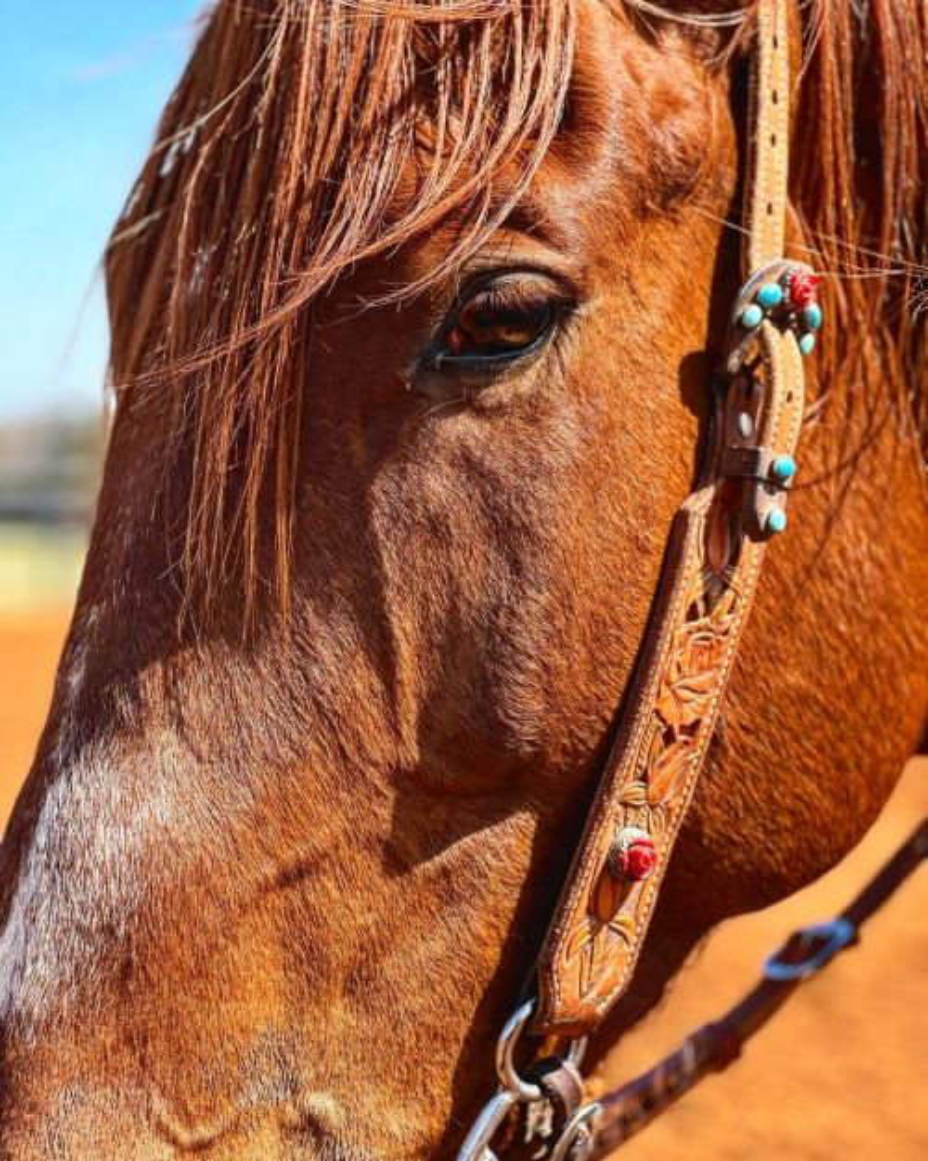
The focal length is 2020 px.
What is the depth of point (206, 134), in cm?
51.4
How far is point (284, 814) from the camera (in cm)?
46.8
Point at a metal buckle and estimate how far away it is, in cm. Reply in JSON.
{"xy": [810, 950], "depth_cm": 63.3}
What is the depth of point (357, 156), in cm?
48.0
